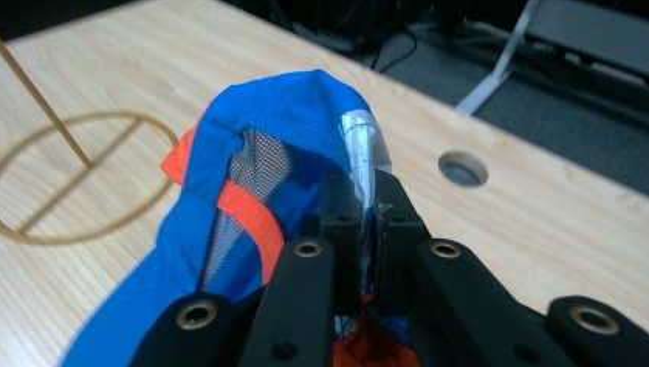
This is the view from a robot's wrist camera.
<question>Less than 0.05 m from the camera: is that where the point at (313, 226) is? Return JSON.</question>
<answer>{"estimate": false}</answer>
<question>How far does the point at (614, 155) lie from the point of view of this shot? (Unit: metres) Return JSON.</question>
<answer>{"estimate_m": 1.277}</answer>
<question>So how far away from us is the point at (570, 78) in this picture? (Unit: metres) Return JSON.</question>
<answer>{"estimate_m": 1.592}</answer>
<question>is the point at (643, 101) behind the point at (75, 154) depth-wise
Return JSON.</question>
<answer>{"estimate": true}</answer>
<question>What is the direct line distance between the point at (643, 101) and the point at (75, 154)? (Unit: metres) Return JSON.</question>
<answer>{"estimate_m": 2.074}</answer>
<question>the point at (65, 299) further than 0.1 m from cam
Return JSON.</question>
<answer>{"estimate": true}</answer>
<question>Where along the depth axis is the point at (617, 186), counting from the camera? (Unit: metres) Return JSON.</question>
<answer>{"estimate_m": 0.335}</answer>
